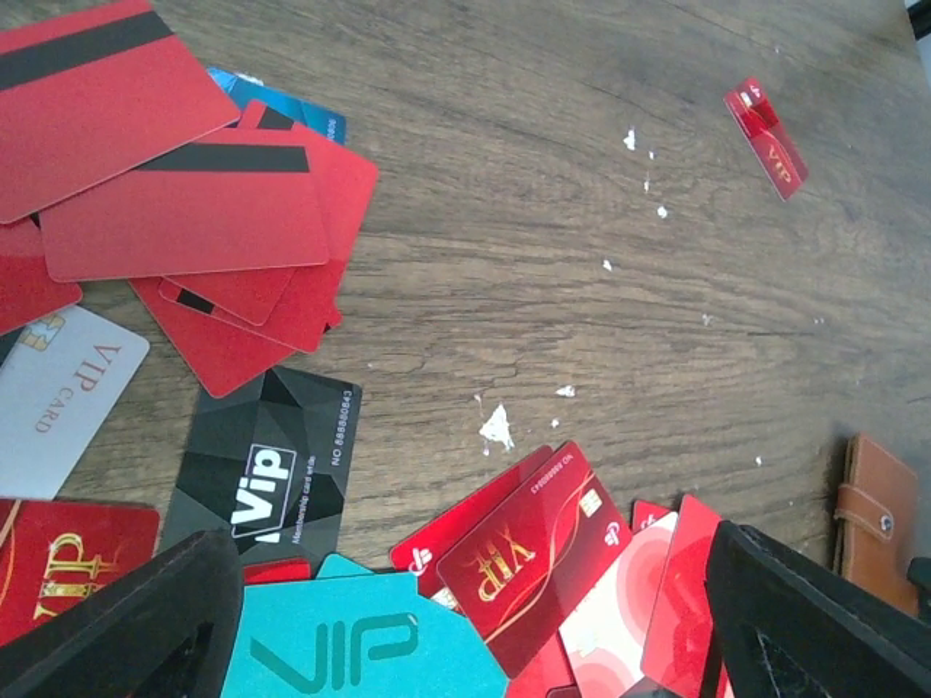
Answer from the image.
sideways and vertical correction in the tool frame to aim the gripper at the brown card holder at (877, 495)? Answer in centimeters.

25 to the right, 16 down

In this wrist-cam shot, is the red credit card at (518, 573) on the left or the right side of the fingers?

right

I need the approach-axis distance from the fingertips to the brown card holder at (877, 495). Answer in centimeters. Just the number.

21

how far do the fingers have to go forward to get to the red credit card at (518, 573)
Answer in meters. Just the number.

0.10

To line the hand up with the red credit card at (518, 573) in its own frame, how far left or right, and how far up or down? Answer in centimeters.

2 to the right, 10 down

